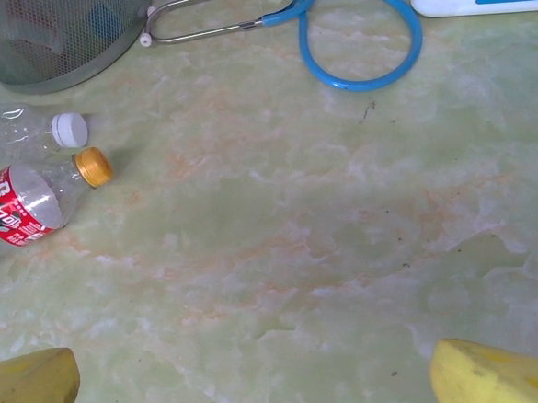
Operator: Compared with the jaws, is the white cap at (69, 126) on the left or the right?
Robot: left
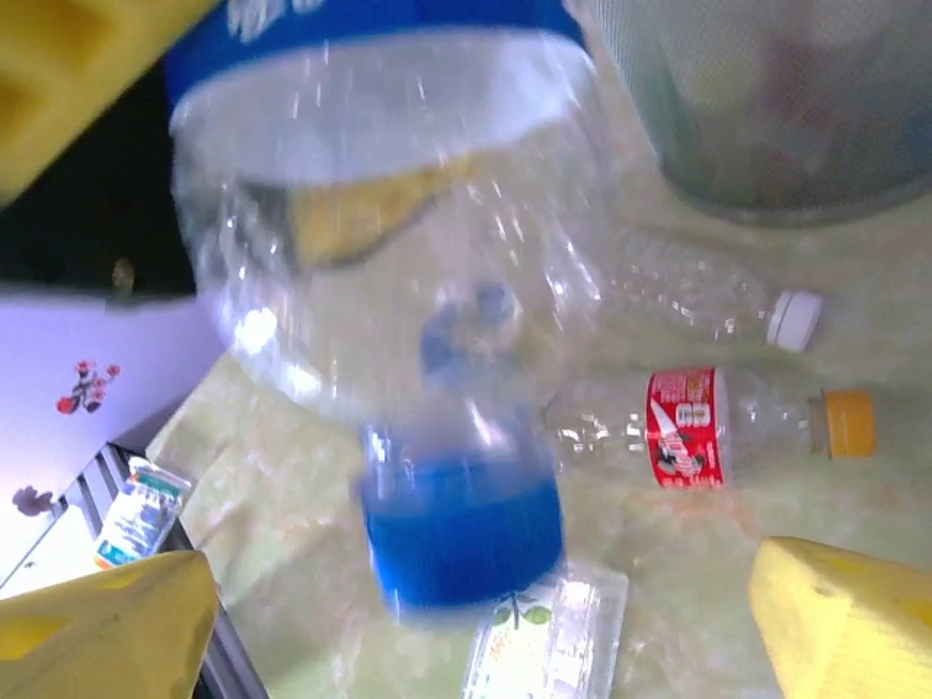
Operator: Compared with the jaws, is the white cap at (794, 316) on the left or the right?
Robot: right
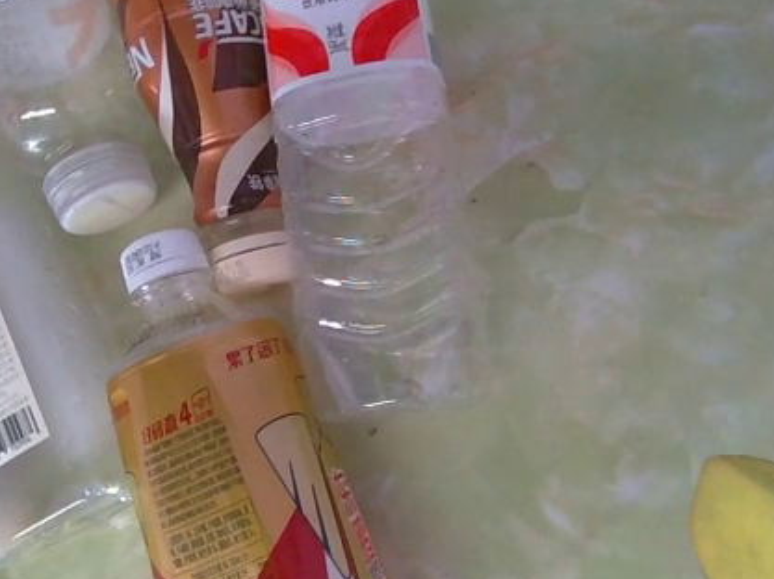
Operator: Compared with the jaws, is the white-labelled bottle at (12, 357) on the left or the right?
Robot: left
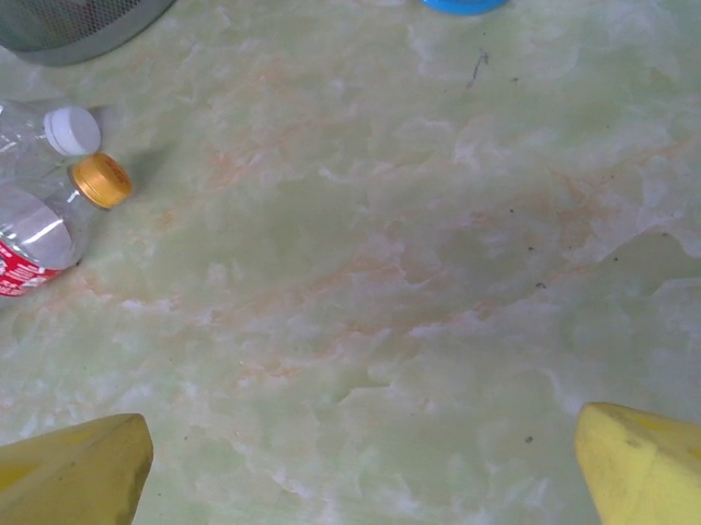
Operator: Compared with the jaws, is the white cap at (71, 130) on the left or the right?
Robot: left
